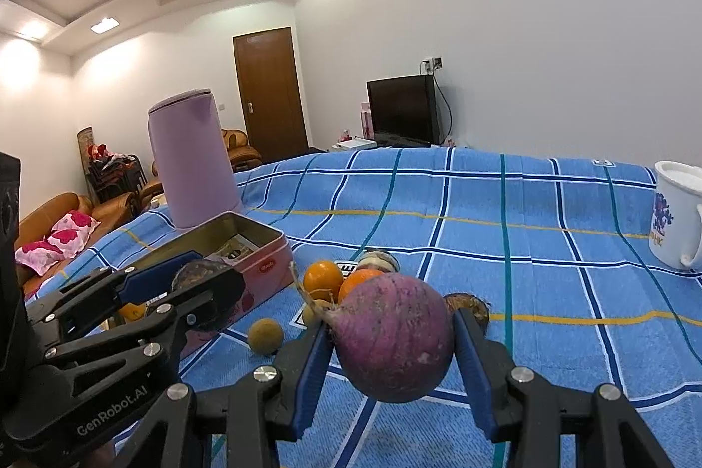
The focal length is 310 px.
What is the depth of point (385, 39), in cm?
202.3
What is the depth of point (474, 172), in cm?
39.9
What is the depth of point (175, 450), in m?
0.042
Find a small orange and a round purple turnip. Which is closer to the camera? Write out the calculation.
Small orange: at (322, 280), depth ≈ 24.7 cm
Round purple turnip: at (391, 328), depth ≈ 9.6 cm
Depths: 9.6 < 24.7
Answer: round purple turnip
